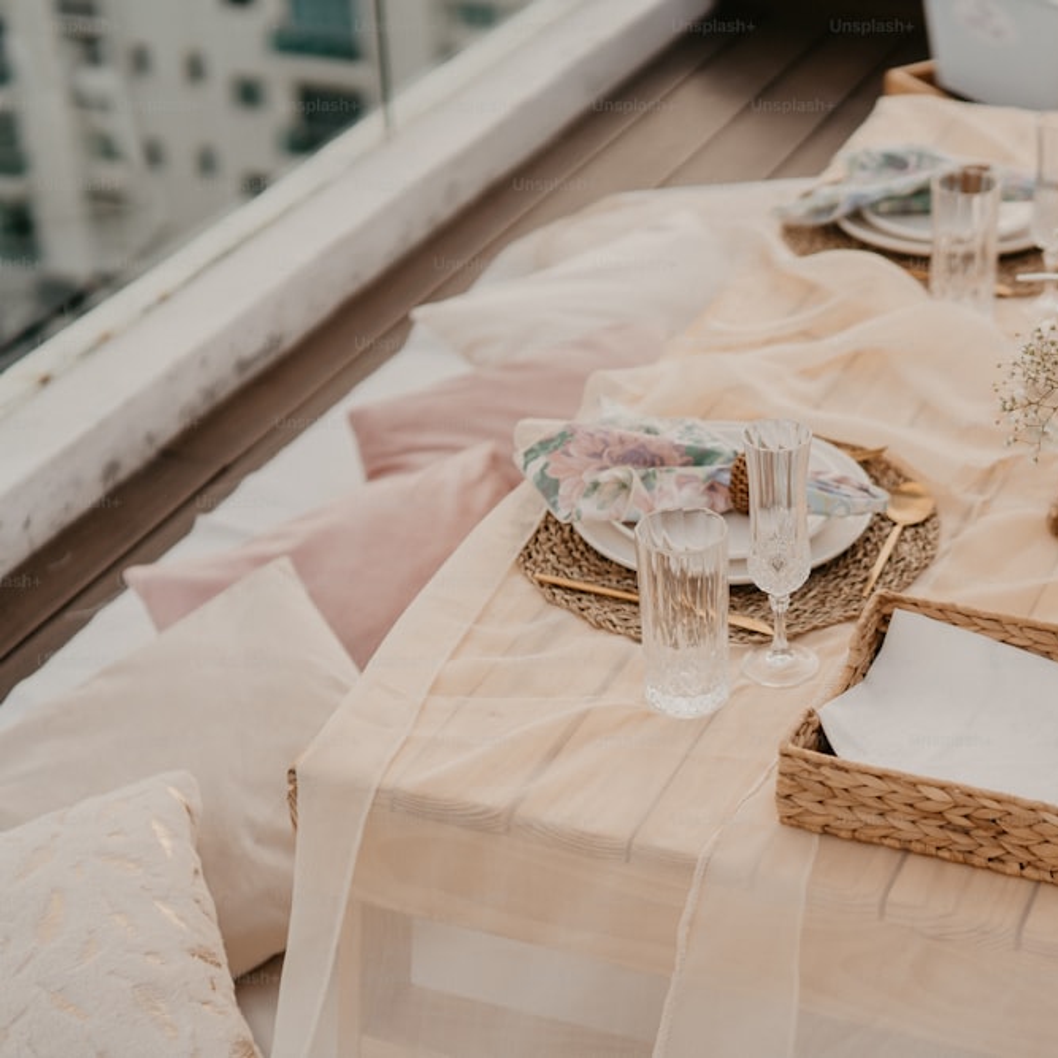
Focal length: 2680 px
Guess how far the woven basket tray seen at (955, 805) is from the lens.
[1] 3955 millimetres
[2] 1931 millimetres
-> 2
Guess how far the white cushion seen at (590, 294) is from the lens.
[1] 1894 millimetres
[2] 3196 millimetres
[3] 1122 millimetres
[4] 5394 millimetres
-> 2
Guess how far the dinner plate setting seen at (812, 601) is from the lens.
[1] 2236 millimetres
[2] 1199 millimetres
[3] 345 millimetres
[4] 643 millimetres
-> 1
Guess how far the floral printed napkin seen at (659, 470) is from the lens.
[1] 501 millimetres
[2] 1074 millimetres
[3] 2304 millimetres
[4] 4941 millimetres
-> 3
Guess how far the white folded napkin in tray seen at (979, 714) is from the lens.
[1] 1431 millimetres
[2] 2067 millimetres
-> 2
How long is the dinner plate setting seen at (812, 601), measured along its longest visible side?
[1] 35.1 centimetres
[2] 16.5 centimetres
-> 1
